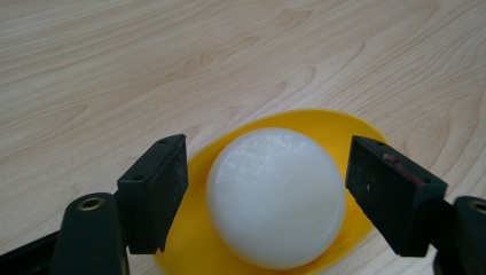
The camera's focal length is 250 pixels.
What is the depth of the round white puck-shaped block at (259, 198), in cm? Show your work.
Real size: about 6.0 cm
Edge pixels: (206, 198), (344, 198)
Size in pixels = 344 - 206 = 138 px
Distance from the camera = focal length * real size / size in pixels = 250 * 6.0 / 138 = 10.9 cm
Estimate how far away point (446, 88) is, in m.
0.221
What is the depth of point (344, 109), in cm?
20.5
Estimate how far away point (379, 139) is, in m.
0.122
